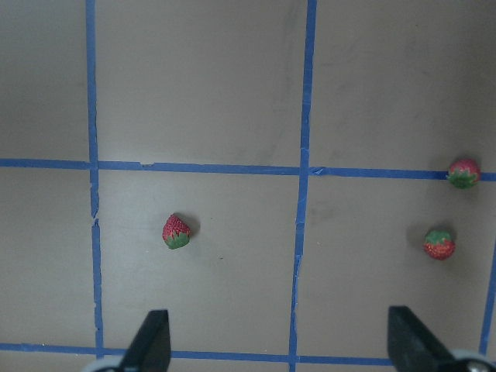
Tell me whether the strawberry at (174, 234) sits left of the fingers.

Yes.

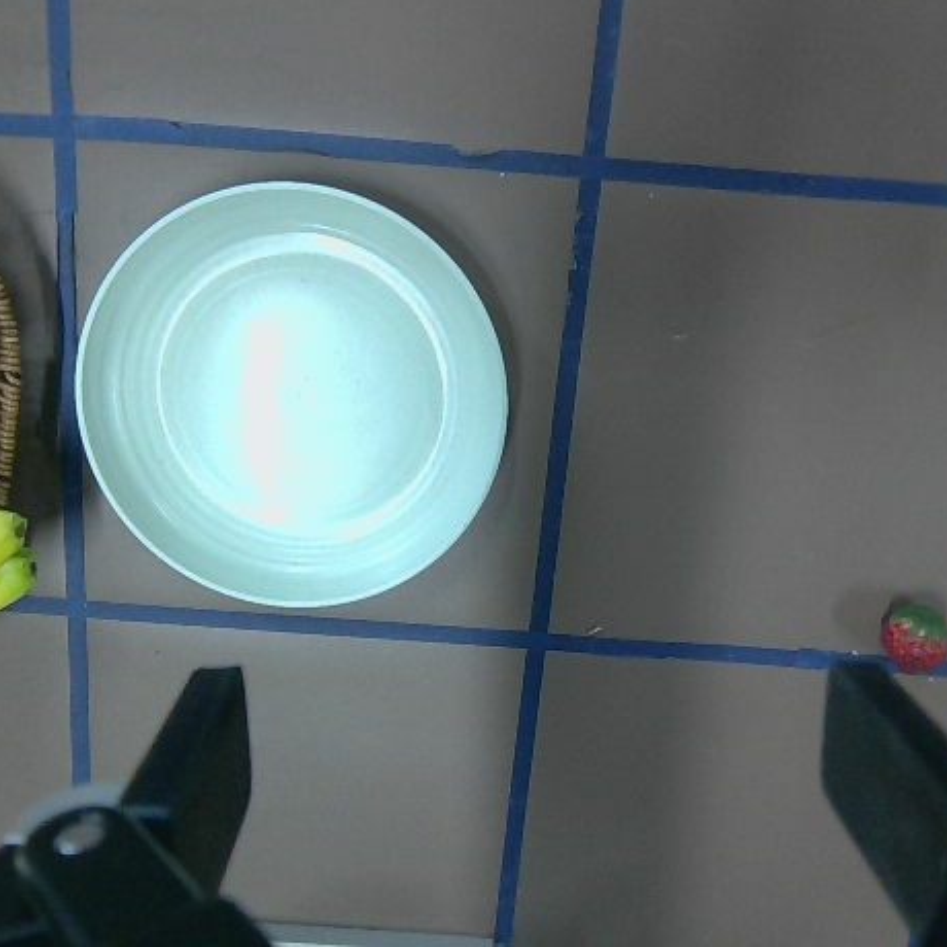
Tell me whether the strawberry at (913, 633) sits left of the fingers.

No.

